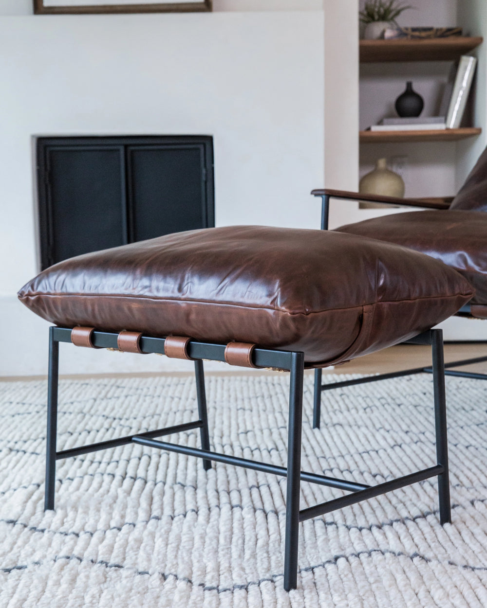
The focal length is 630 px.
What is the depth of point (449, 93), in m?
2.984
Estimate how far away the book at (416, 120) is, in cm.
287.5
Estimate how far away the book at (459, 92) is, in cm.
284.0
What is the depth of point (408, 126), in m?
2.848
